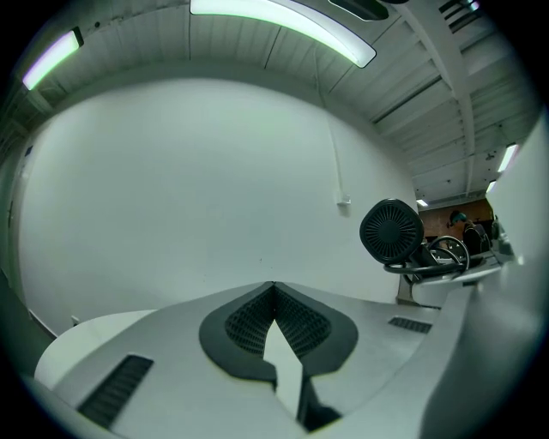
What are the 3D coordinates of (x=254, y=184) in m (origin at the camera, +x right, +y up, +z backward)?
(-0.087, 0.154, -0.560)

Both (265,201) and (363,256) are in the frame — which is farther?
(363,256)

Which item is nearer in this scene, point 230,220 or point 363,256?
point 230,220

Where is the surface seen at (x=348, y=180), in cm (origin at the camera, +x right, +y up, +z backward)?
(49.7, 26.0, -77.3)

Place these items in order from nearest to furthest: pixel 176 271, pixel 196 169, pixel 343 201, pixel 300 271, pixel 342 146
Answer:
pixel 176 271, pixel 196 169, pixel 300 271, pixel 343 201, pixel 342 146

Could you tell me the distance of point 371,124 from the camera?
108.3 centimetres

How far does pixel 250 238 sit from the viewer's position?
1.748 feet

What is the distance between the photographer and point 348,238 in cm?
72.1

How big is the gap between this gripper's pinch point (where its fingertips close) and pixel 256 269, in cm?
45.6

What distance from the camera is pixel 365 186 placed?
839mm

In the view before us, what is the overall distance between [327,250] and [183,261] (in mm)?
681

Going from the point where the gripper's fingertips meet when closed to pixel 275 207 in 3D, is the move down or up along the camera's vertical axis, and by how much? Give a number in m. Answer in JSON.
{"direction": "up", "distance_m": 0.106}

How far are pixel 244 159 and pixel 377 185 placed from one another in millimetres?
1078

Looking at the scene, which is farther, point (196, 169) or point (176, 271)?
point (196, 169)

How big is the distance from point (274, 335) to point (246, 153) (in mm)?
872

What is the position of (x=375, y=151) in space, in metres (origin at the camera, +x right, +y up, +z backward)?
(0.986, 0.665, -0.985)

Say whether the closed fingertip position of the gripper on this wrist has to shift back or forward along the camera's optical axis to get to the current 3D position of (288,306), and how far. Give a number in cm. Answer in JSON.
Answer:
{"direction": "back", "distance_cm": 2.9}

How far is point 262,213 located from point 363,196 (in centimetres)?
74.3

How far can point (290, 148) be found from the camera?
643mm

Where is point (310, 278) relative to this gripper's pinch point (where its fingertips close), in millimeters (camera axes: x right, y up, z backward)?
(175, -245, -499)

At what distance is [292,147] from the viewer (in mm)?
648

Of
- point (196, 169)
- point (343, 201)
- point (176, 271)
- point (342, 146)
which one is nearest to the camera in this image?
point (176, 271)

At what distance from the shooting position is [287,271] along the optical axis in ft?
1.883

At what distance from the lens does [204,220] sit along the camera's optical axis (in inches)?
18.88

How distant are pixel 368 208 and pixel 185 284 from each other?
1166 millimetres

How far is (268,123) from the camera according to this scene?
0.617 m

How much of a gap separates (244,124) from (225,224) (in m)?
0.515
